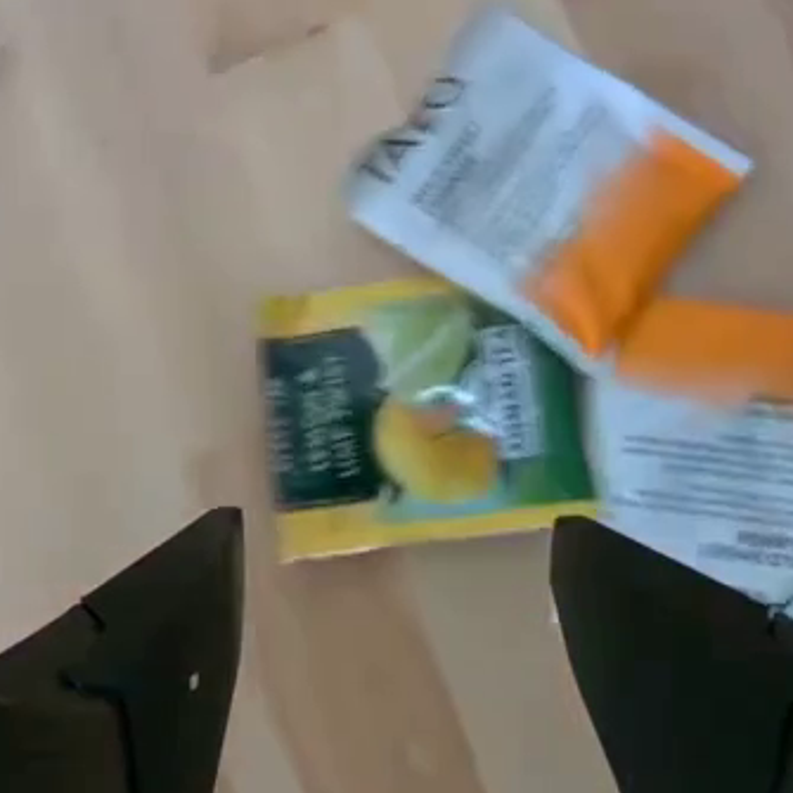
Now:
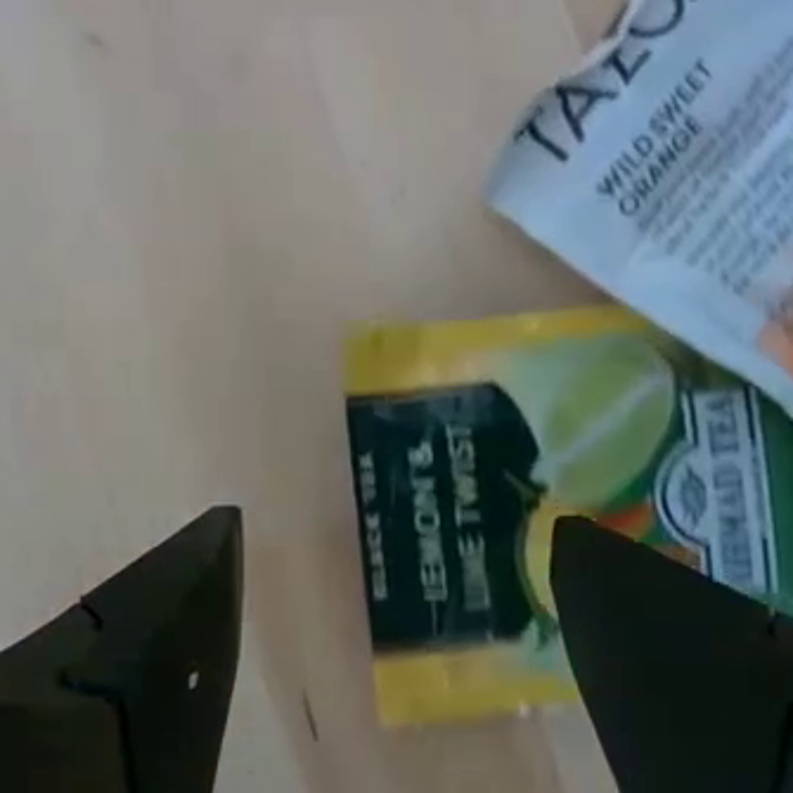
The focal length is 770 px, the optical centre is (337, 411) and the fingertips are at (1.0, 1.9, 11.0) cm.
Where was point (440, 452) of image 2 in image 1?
[321, 373]
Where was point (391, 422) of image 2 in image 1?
[288, 356]
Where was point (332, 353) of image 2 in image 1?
[250, 313]
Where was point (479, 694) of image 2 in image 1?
[350, 537]
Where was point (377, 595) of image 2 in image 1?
[280, 469]
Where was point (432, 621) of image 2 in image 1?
[316, 485]
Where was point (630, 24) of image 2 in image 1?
[424, 101]
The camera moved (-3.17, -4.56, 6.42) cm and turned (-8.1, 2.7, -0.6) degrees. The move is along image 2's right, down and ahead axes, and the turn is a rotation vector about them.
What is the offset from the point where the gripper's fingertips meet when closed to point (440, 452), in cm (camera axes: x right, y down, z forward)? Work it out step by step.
Match in image 1: (321, 373)
Lens distortion: small
Corrected for the turn = (321, 373) rotated by (8.1, -2.7, 0.6) degrees = (285, 262)
Parallax in y = 262 - 452 = -190 px
Pixels from centre = 262 - 411 = -149 px
Depth = (focal length · move down - pixels from centre · move ahead) / parallax = (770 · (-4.56) - (-149) · 6.42) / (-190) = (-3511.2 - (-956.58)) / (-190) = -2554.62 / (-190) = 13.4 cm
Right of the camera = (x - centre x) · depth / focal length = (440 - 337) · 13.4 / 770 = 1.8 cm
Down from the camera = (y - centre y) · depth / focal length = (452 - 411) · 13.4 / 770 = 0.7 cm
Offset = (right, down, depth) - fingertips = (1.8, 0.7, 13.4) - (1.0, 1.9, 11.0) = (0.8, -1.2, 2.4) cm
Is that point where the fingertips would close? no
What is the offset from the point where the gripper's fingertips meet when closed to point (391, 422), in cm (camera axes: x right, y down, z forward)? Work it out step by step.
Match in image 1: (288, 356)
Lens distortion: small
Corrected for the turn = (288, 356) rotated by (8.1, -2.7, 0.6) degrees = (251, 244)
Parallax in y = 244 - 422 = -178 px
Pixels from centre = 244 - 411 = -167 px
Depth = (focal length · move down - pixels from centre · move ahead) / parallax = (770 · (-4.56) - (-167) · 6.42) / (-178) = (-3511.2 - (-1072.14)) / (-178) = -2439.06 / (-178) = 13.7 cm
Right of the camera = (x - centre x) · depth / focal length = (391 - 337) · 13.7 / 770 = 1.0 cm
Down from the camera = (y - centre y) · depth / focal length = (422 - 411) · 13.7 / 770 = 0.2 cm
Offset = (right, down, depth) - fingertips = (1.0, 0.2, 13.7) - (1.0, 1.9, 11.0) = (0.0, -1.7, 2.7) cm
Is that point where the fingertips would close? no
